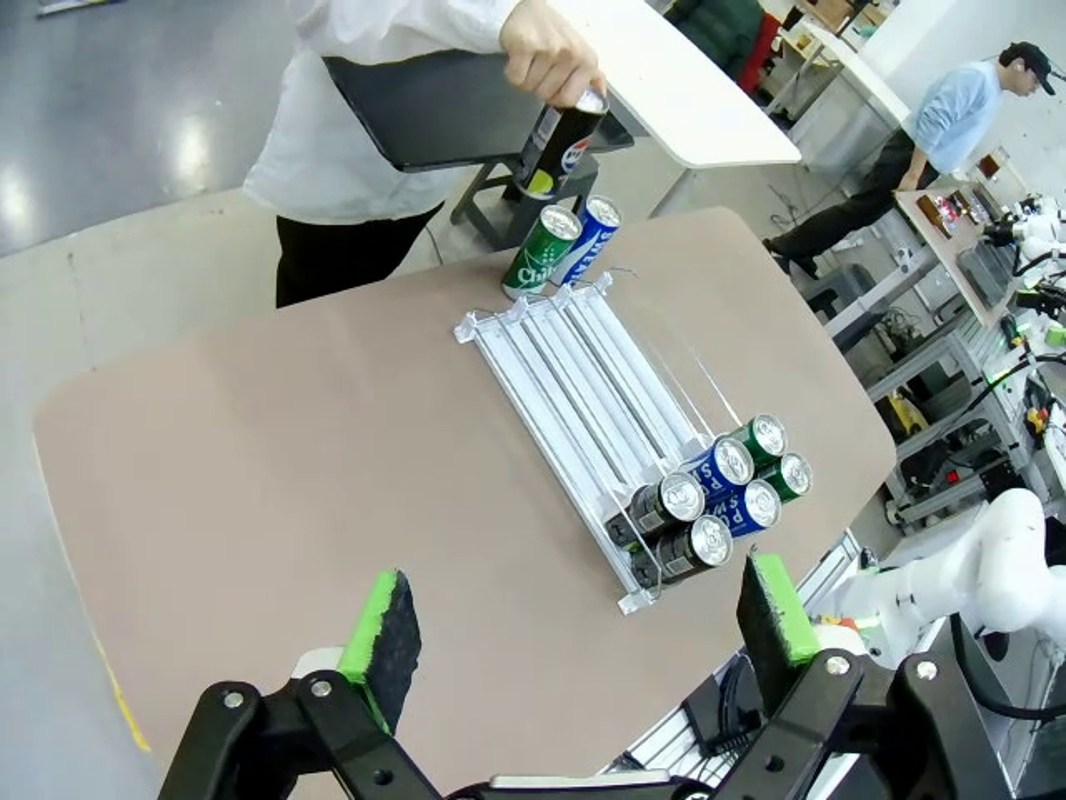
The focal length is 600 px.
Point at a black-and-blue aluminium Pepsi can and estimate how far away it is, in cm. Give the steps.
Pixel: (723, 467)
Edge pixels: (706, 450), (735, 491)
Size in pixels = √((735 − 706)² + (491 − 450)²) = 50 px
Real size ≈ 5.2 cm
Depth = focal length × real size ÷ size in pixels = 600 × 5.2 ÷ 50 = 62.4 cm
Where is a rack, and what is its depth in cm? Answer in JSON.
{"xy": [602, 409], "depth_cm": 73.5}
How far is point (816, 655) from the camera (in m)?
0.093
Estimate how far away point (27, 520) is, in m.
1.021
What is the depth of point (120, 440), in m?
0.489
